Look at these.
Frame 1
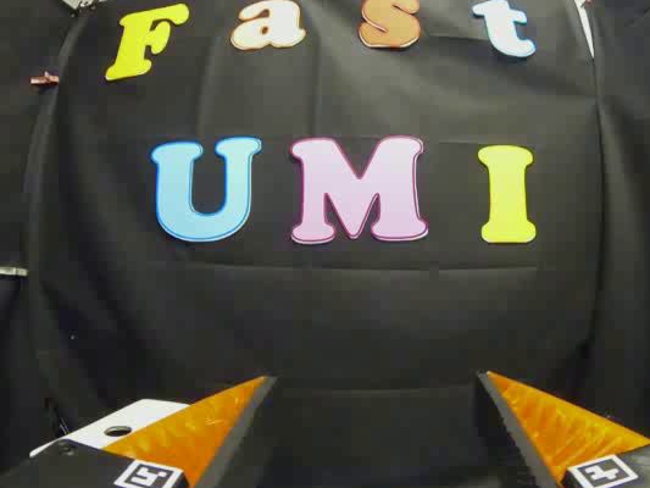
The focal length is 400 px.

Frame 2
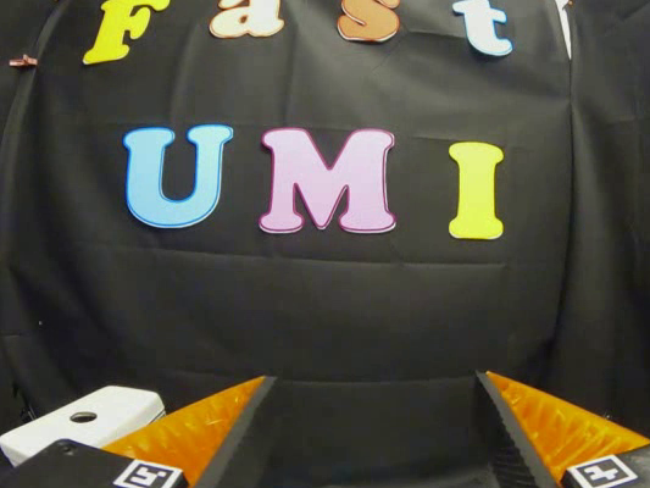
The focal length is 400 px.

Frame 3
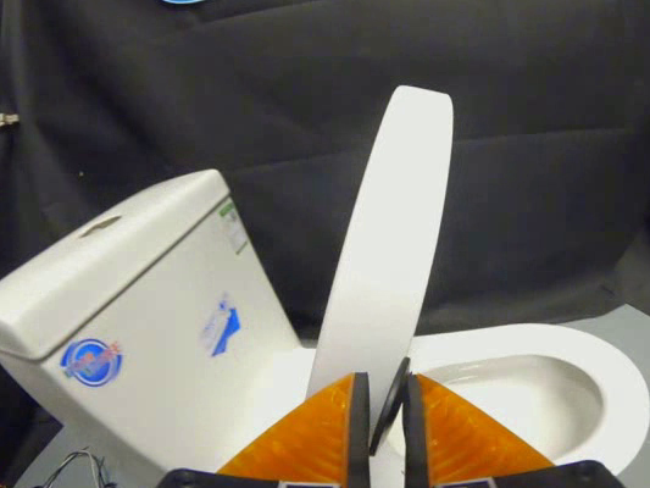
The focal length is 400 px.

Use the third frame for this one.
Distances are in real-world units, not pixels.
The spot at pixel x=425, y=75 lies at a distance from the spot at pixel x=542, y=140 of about 30.5cm.
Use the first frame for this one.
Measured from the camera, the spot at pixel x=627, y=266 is 87.0cm away.
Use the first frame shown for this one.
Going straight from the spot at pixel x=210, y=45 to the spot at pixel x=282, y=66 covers 28.7cm.
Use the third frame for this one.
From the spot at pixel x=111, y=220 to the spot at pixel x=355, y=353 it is 33.6cm.
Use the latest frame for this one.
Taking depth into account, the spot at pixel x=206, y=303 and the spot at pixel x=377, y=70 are 60.4cm apart.
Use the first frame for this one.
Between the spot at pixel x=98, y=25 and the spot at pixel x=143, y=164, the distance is 82.3cm.
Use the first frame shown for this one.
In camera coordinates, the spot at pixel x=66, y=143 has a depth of 109.6cm.
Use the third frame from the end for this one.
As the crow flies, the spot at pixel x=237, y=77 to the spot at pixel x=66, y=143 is 63.4cm.
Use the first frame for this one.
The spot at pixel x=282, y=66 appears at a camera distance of 113.8cm.
